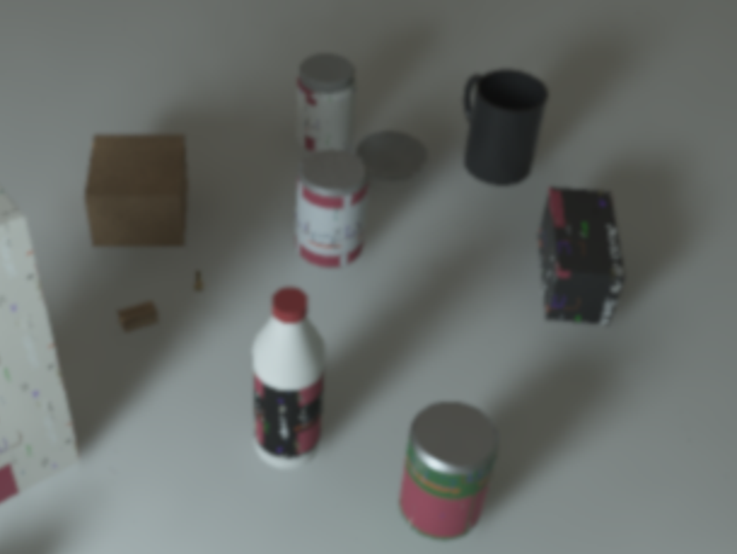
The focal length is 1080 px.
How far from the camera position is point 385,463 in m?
0.996

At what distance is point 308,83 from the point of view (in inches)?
48.93

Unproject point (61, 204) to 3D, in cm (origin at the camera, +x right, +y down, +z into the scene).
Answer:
(-34.8, -8.2, 121.7)

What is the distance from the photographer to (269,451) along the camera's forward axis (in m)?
0.972

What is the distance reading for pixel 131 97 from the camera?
1365mm

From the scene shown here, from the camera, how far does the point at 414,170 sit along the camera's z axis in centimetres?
128.4

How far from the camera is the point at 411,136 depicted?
1311mm

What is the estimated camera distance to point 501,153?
125.4 centimetres

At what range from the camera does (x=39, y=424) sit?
0.907 metres

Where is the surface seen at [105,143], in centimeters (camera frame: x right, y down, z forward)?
(-28.9, -14.5, 118.1)

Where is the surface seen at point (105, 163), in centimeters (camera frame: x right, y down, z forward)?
(-28.3, -12.2, 115.8)

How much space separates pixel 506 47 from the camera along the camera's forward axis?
1496 millimetres
